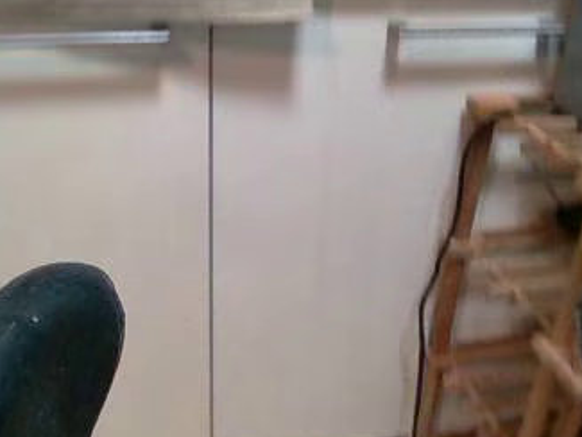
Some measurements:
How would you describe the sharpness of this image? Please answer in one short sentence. The image is rather blurry, particularly towards the right side.
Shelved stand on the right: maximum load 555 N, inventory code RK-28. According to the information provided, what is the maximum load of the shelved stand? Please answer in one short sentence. The maximum load of the shelved stand is 555 N.
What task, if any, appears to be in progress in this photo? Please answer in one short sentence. No specific task is evident, as the camera simply faces some cabinet fronts and a shelved stand.
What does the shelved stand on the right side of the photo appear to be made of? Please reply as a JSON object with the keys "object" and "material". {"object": "shelved stand", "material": "wood"}
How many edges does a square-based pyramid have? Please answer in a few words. Eight edges
How far away from the viewer does the cream cabinet @ column 197, row 196 sit (centimeters)? 79.2 cm.
